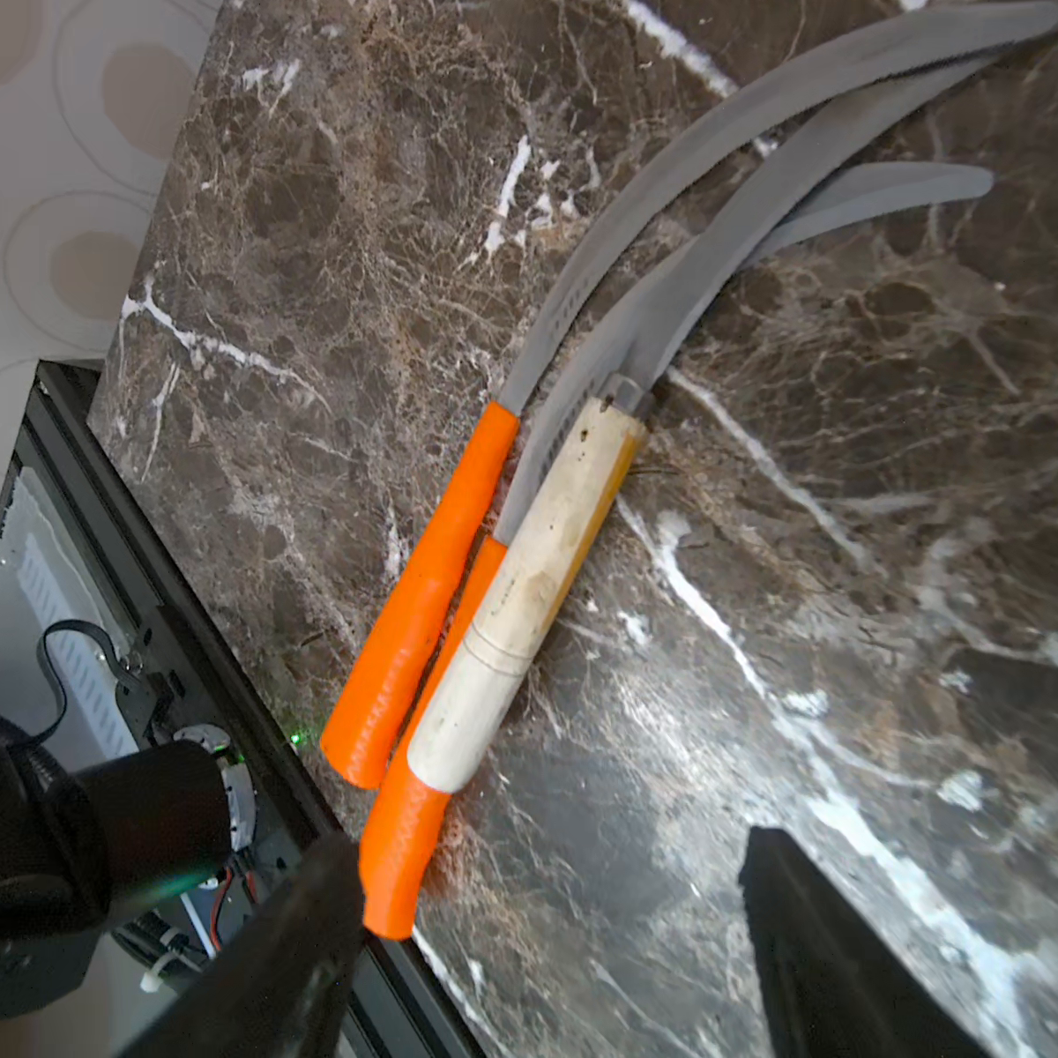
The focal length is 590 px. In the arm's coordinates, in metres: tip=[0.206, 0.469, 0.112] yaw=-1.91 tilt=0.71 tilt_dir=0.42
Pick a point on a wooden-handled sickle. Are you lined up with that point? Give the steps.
Wooden-handled sickle: at (532, 594)
Going straight down, the gripper lands at: (720, 717)
Gap right in the picture ≈ -0.049 m
Gap up in the picture ≈ 0.035 m
Picture right, in the arm's axes = (cos(yaw), sin(yaw)) = (cos(-1.91), sin(-1.91)) = (-0.333, -0.943)
Picture up, in the arm's axes = (-sin(yaw), cos(yaw)) = (0.943, -0.333)
Move = gap right · picture right + gap up · picture up = -0.049 · (-0.333, -0.943) + 0.035 · (0.943, -0.333) = (0.049, 0.035) m
Target = tip + move = (0.206, 0.469) + (0.049, 0.035) = (0.255, 0.504) m
Length of the move = √(0.049² + 0.035²) = 0.060 m
Lined up (within 0.02 m)? 0.060 ≥ 0.02, so no
